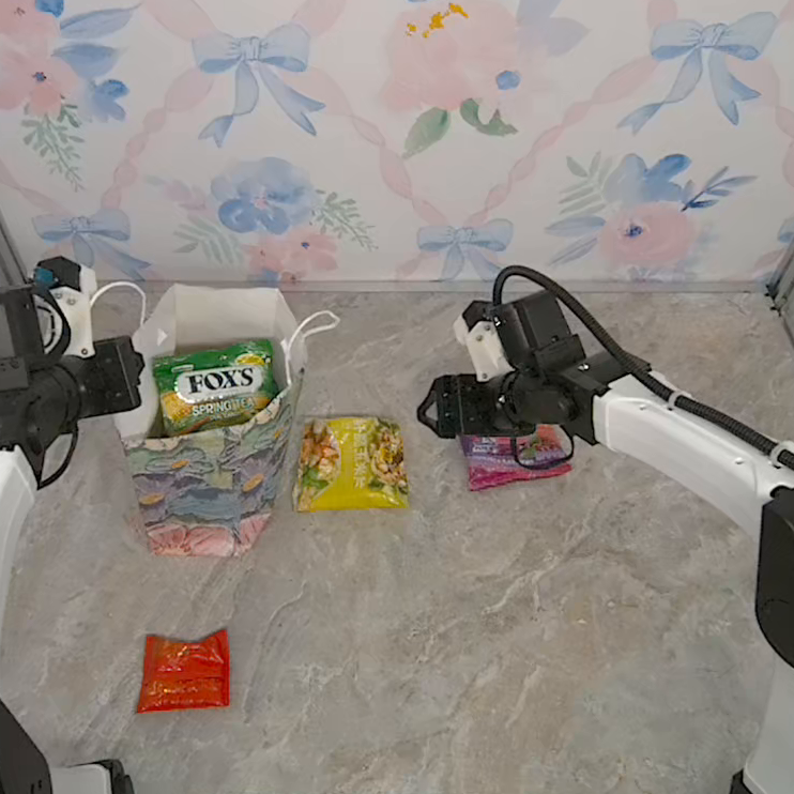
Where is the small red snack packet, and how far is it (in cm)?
(176, 674), 84.7 cm
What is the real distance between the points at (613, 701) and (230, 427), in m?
0.501
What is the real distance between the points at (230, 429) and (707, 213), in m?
0.803
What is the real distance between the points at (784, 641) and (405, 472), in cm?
51.6
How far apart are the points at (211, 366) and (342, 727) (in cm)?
40.5
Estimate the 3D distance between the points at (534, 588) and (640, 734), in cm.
18.3
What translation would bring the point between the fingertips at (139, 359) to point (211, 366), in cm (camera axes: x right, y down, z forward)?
6.5, 0.7, 5.0
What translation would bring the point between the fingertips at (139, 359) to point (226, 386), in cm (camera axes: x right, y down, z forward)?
8.1, 3.0, 4.8
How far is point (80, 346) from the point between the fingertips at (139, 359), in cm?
10.7
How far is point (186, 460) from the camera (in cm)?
79.4
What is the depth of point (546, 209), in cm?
116.7
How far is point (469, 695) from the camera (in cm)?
85.3
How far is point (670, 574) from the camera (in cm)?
94.1
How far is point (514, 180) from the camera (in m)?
1.126
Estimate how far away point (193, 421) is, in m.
0.847
